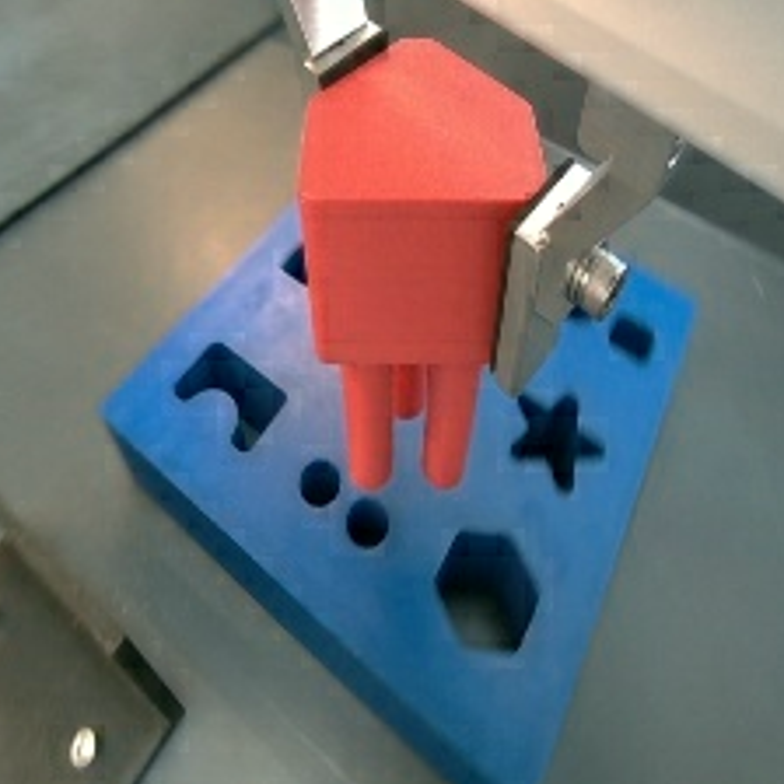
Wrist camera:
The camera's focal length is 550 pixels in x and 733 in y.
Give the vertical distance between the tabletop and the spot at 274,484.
5.0 cm
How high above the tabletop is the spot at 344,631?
5.0 cm
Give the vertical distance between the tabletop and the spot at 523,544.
5.0 cm
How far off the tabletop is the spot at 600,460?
4.4 cm
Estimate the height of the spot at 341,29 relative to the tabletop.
20.5 cm
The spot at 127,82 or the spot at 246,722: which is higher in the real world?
the spot at 127,82
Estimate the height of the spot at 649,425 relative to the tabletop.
4.9 cm
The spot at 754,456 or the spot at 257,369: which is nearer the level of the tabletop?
the spot at 754,456
